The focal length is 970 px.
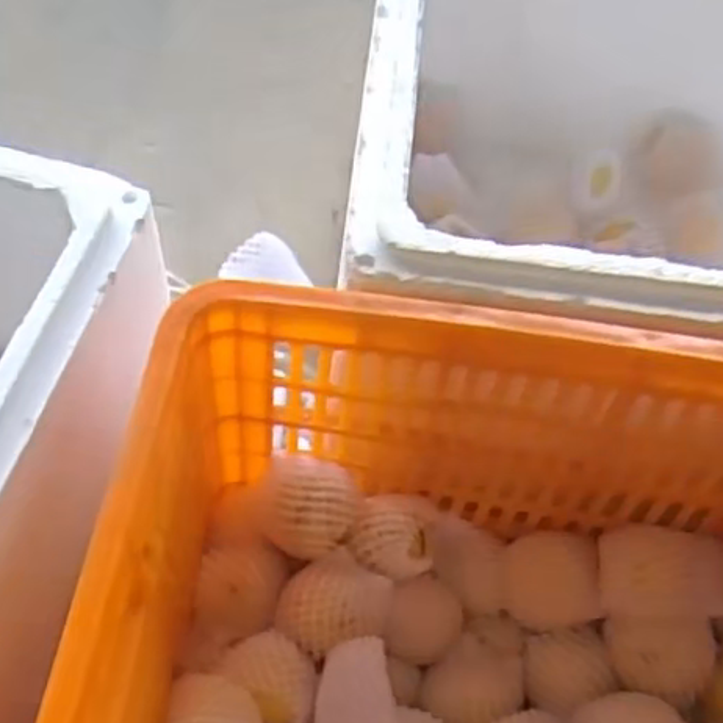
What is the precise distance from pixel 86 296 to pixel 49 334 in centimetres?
3.1

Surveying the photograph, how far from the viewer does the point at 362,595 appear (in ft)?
1.99

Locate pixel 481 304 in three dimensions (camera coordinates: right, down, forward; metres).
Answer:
(0.060, -0.029, 0.525)

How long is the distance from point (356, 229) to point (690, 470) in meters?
0.23

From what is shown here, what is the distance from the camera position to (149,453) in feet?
1.55

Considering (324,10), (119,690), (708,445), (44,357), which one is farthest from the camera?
(324,10)

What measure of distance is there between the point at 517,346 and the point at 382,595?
7.47 inches

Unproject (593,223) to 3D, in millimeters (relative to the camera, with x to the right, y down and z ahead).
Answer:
(192, -115, 874)

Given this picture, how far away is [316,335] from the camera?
0.54 m

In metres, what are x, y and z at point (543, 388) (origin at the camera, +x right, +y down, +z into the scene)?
(0.096, 0.016, 0.544)

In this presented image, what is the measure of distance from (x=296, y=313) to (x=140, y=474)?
0.419 feet

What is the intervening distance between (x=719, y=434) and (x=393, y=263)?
198mm

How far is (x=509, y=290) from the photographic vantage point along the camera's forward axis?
0.53 m

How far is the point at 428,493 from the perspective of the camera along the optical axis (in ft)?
2.12

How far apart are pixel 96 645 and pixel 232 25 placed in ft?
2.66

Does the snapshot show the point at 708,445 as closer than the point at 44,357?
No

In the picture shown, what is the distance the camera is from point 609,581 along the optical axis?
24.11 inches

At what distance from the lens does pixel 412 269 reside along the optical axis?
20.70 inches

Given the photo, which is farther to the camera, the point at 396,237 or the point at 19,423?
the point at 396,237

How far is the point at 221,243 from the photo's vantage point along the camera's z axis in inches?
37.83

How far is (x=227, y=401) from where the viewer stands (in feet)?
1.96

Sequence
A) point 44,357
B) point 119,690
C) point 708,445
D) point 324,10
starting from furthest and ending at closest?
point 324,10
point 708,445
point 44,357
point 119,690

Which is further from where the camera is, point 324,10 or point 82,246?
point 324,10
